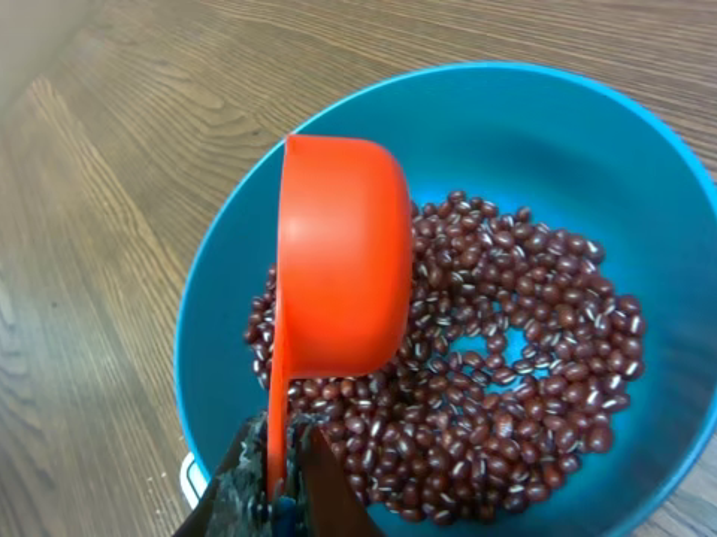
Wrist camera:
I need to center on the blue bowl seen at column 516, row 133. Shift left or right? Answer: right
Please report the distance between the fingertips and the orange scoop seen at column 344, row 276. Answer in centimetres. Answer: around 3.5 centimetres
Along the approach direction, how far must the gripper still advance to reach the blue bowl (centimetres)? Answer: around 11.0 centimetres
